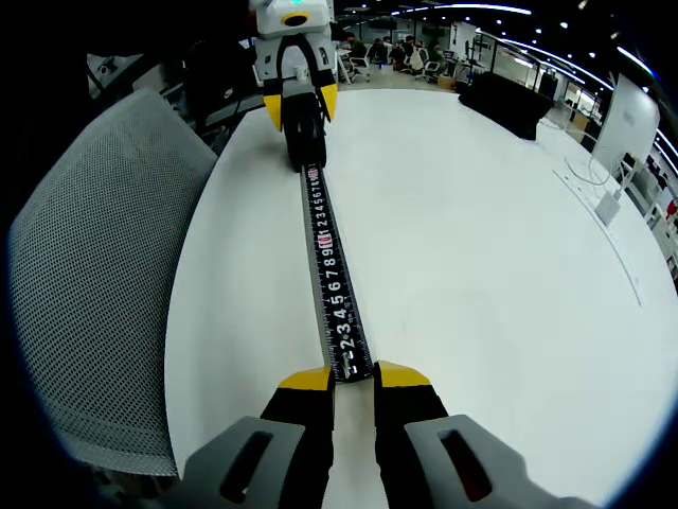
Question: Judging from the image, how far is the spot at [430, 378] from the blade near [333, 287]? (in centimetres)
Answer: 8.9

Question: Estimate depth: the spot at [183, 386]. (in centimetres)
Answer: 11.8

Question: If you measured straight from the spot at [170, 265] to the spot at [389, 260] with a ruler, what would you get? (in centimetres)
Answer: 24.6

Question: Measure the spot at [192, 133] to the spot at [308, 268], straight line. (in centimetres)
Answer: 32.9

